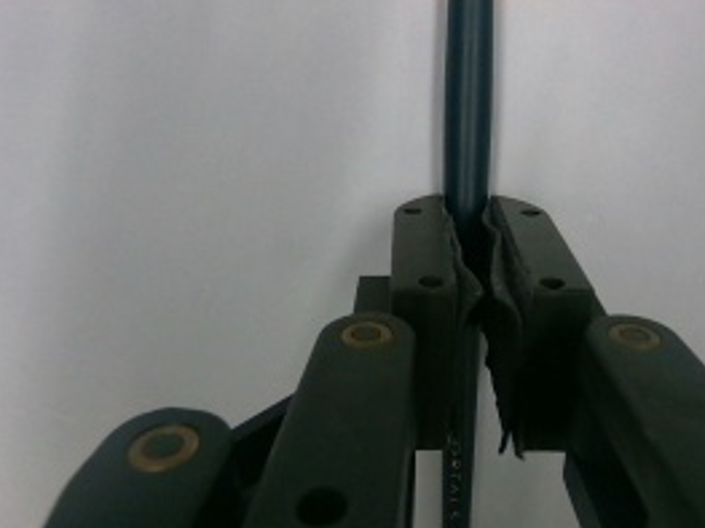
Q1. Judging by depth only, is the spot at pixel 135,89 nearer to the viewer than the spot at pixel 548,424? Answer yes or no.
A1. No.

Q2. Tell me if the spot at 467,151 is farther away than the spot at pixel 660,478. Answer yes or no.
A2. Yes.

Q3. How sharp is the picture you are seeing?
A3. The picture is rather soft and grainy, with little fine detail.

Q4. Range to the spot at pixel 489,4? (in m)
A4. 0.094 meters.

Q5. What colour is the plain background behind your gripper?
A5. Pale greyish white

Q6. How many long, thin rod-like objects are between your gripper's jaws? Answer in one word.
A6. One

